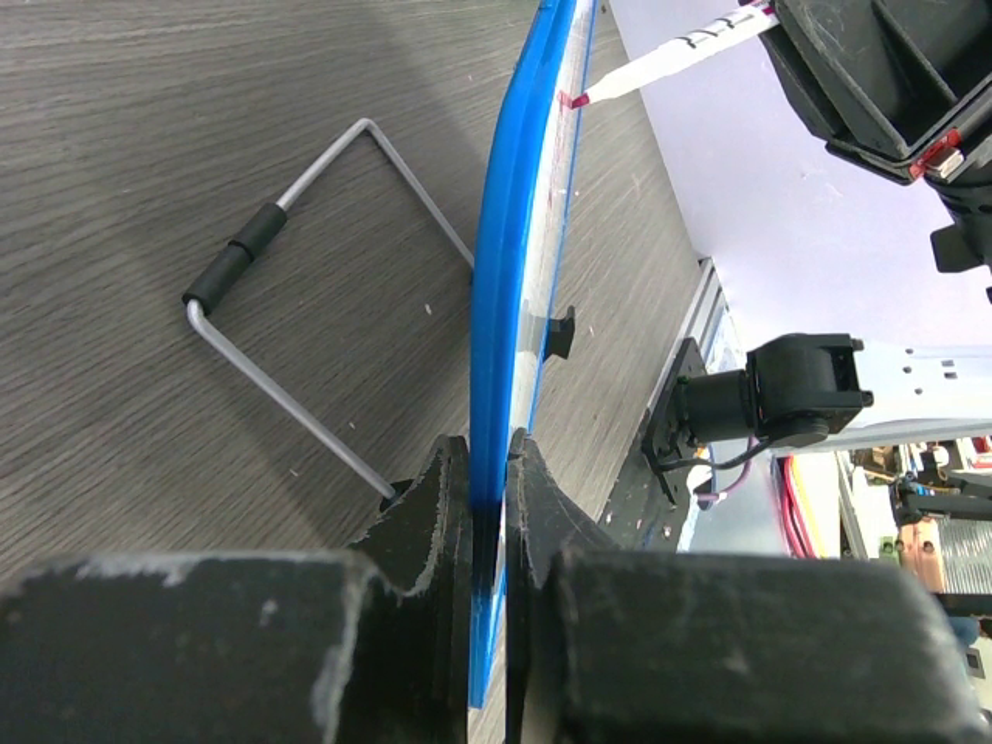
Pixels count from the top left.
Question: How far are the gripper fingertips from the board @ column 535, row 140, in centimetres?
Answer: about 7.8 centimetres

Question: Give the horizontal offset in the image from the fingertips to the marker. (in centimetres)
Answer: 9.0 centimetres right

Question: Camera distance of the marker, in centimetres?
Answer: about 20.4 centimetres

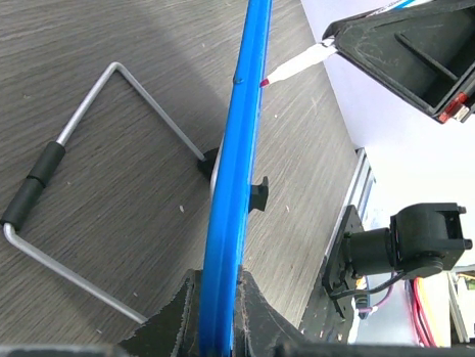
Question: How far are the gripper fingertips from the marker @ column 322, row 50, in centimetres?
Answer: about 16.6 centimetres

